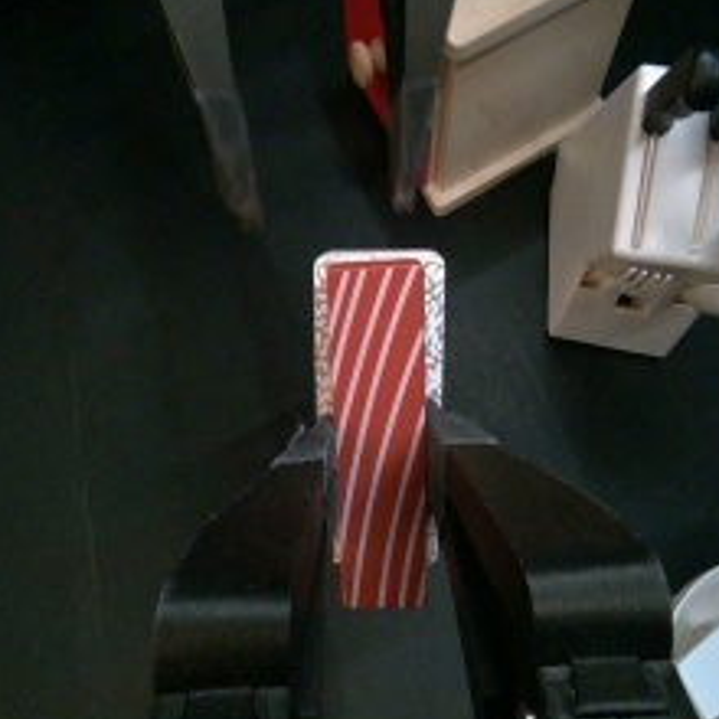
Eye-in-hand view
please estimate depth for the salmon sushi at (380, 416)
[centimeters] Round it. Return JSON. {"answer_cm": 13}
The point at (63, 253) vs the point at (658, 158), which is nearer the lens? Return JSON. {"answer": "point at (658, 158)"}
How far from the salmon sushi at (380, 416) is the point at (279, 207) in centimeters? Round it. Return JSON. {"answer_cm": 26}
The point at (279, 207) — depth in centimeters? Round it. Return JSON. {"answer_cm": 37}
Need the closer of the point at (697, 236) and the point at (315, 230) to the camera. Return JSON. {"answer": "point at (697, 236)"}
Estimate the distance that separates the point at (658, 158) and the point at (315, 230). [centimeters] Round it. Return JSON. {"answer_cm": 21}
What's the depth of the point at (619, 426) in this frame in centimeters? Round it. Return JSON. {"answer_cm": 30}
